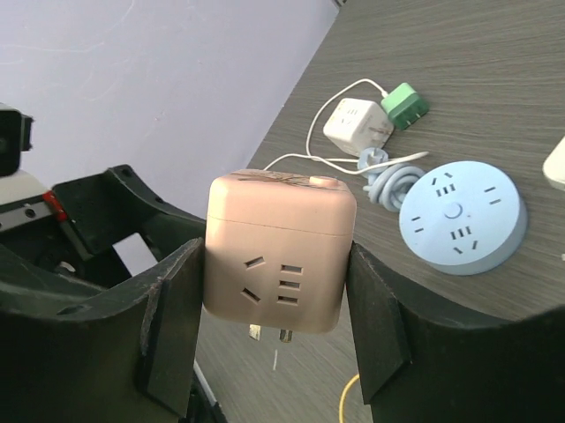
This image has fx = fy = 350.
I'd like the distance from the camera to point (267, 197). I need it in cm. The camera is 12.9 cm from point (267, 197).
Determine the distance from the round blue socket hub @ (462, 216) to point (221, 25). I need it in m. They're about 0.559 m apart.
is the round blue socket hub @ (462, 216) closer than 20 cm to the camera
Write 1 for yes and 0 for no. 0
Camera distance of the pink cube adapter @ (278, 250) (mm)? Roughly 130 mm.
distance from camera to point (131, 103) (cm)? It's 59.7 cm away.
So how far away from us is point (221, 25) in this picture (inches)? 25.0 in.
